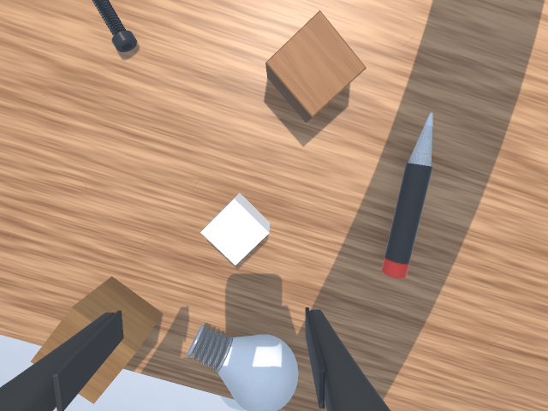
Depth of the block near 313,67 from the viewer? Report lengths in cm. 19.1
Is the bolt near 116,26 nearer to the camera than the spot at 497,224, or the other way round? bolt near 116,26
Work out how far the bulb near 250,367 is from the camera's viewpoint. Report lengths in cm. 22.3
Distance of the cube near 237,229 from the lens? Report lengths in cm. 21.8
